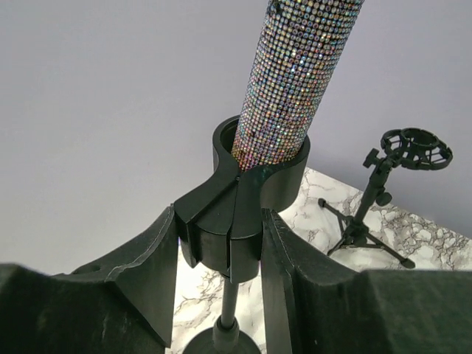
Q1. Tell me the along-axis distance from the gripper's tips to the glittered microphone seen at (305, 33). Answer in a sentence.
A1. Depth-wise, along the approach, the glittered microphone seen at (305, 33) lies in front of the fingers by 1.4 in.

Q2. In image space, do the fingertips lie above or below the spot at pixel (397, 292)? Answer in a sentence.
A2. The fingertips appear above the spot at pixel (397, 292) in the photo.

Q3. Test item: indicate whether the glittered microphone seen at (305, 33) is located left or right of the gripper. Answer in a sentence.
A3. Relative to my fingers, the glittered microphone seen at (305, 33) is on my right.

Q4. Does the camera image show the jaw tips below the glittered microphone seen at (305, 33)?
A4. Yes.

